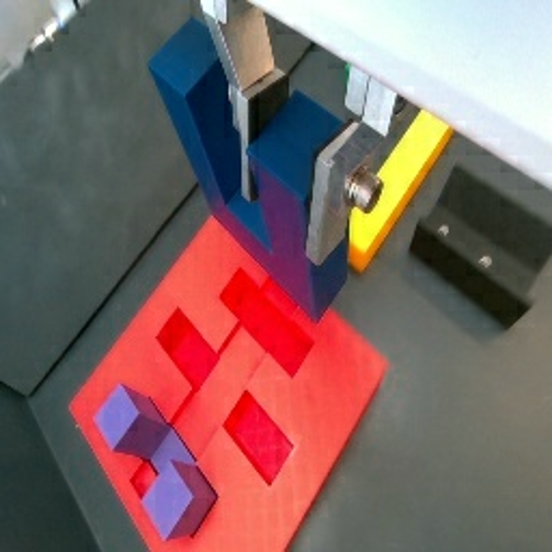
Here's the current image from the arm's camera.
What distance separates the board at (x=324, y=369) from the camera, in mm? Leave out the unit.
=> 320
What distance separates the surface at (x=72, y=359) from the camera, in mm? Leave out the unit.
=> 430
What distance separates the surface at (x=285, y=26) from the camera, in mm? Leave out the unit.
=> 518
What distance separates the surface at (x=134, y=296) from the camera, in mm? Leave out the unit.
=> 445
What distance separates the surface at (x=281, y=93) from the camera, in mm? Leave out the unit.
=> 145
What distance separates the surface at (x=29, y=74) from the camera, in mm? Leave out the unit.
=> 378
